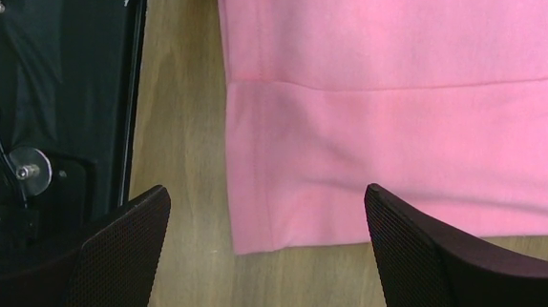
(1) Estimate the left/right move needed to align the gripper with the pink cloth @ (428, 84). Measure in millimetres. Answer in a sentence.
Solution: In the left-right direction, the pink cloth @ (428, 84) is displaced from the claw by 89 millimetres right.
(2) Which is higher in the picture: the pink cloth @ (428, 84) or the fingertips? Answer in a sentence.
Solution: The pink cloth @ (428, 84) is higher in the picture.
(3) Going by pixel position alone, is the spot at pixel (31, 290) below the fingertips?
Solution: Yes.
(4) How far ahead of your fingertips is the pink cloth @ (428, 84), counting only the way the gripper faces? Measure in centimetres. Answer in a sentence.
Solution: Only counting the approach direction, the pink cloth @ (428, 84) is forward of the fingertip plane by 7.7 centimetres.
